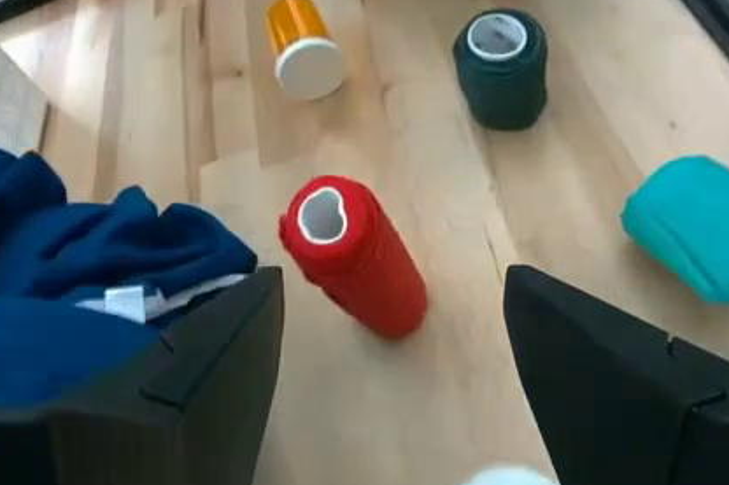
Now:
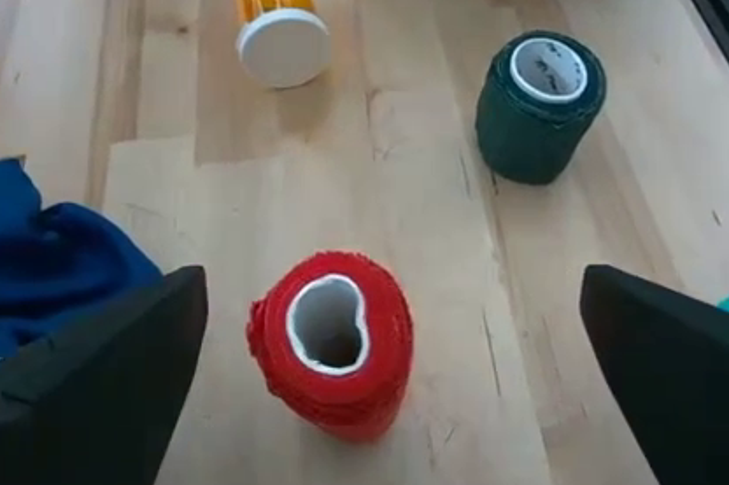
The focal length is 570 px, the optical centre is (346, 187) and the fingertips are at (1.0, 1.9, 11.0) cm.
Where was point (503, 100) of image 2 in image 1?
[469, 68]
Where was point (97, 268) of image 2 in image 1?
[199, 239]
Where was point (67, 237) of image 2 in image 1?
[177, 222]
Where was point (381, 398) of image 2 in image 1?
[363, 255]
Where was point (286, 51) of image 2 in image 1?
[309, 71]
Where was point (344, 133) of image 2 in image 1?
[367, 123]
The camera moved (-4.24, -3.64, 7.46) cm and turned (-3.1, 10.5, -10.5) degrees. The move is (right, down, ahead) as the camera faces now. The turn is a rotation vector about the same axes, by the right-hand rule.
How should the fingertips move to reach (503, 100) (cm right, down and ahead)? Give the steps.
Same point in image 1: (469, 68)
Lens distortion: small
Corrected for the turn = (469, 68) rotated by (3.1, -10.5, 10.5) degrees = (386, 54)
Shift in x = 386 - 503 = -117 px
Pixels from centre = 386 - 346 = 40 px
Depth = (focal length × move right - pixels from centre × move ahead) / shift = (570 × (-4.24) - 40 × 7.46) / (-117) = (-2416.8 - 298.4) / (-117) = -2715.2 / (-117) = 23.2 cm
Right of the camera = (x - centre x) × depth / focal length = (503 - 346) × 23.2 / 570 = 6.4 cm
Down from the camera = (y - centre y) × depth / focal length = (100 - 187) × 23.2 / 570 = -3.5 cm
Offset = (right, down, depth) - fingertips = (6.4, -3.5, 23.2) - (1.0, 1.9, 11.0) = (5.4, -5.4, 12.2) cm
Between the fingers? no
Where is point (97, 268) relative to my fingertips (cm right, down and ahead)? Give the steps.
Same point in image 1: (199, 239)
Lens distortion: small
Corrected for the turn = (199, 239) rotated by (3.1, -10.5, 10.5) degrees = (77, 171)
Shift in y = 171 - 268 = -97 px
Pixels from centre = 171 - 187 = -16 px
Depth = (focal length × move down - pixels from centre × move ahead) / shift = (570 × (-3.64) - (-16) × 7.46) / (-97) = (-2074.8 - (-119.36)) / (-97) = -1955.44 / (-97) = 20.2 cm
Right of the camera = (x - centre x) × depth / focal length = (97 - 346) × 20.2 / 570 = -8.8 cm
Down from the camera = (y - centre y) × depth / focal length = (268 - 187) × 20.2 / 570 = 2.9 cm
Offset = (right, down, depth) - fingertips = (-8.8, 2.9, 20.2) - (1.0, 1.9, 11.0) = (-9.8, 1.0, 9.2) cm
Between the fingers? no
